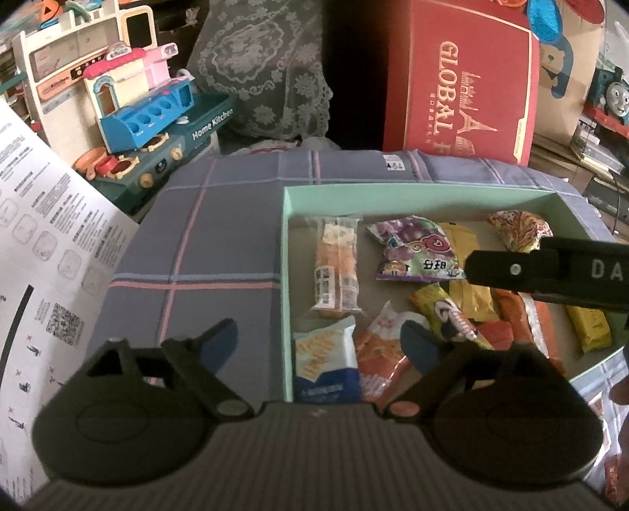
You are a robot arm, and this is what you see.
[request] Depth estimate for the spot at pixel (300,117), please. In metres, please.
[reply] 0.828 metres.
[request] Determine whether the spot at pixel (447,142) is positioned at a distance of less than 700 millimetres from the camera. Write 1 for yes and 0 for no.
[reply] 1
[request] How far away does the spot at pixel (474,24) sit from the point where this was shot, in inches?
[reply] 15.0 inches.
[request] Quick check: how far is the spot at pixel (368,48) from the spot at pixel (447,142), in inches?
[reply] 13.1 inches.
